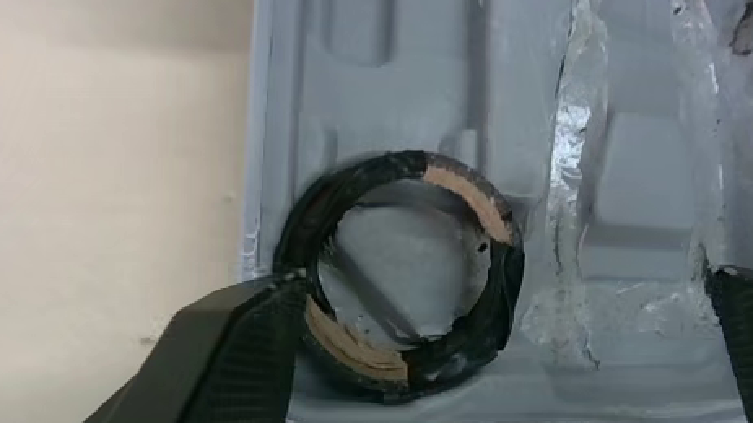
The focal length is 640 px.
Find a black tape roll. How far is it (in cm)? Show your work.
Position in the image: (376, 373)
Endpoints: (358, 162), (456, 384)
Apparent span = √((456 − 358)² + (384 − 162)²) = 243 px
True span ≈ 4.6 cm
Distance from the camera = focal length × true span / apparent span = 640 × 4.6 / 243 = 12.1 cm
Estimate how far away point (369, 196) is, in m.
0.131
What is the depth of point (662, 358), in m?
0.150
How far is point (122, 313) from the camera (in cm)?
13.1
